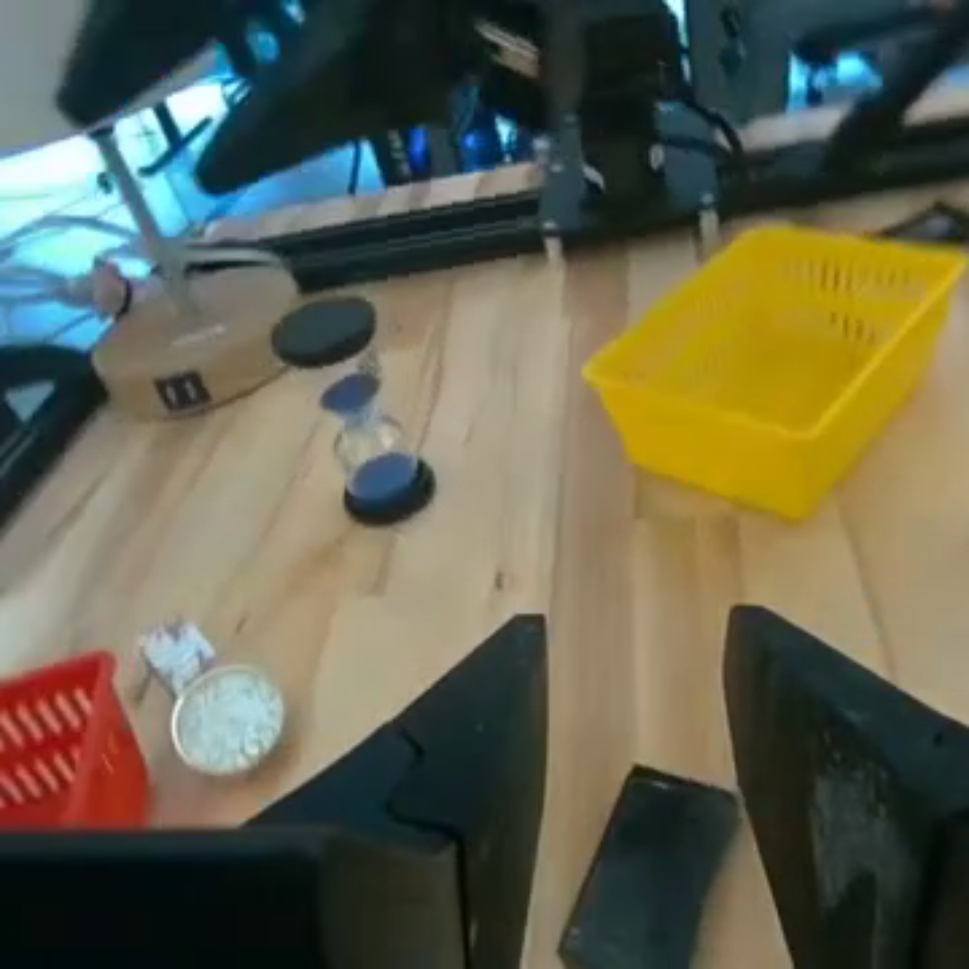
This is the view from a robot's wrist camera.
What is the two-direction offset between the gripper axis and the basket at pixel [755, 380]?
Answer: 86 millimetres to the right / 43 millimetres down
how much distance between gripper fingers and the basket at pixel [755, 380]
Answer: 358 millimetres
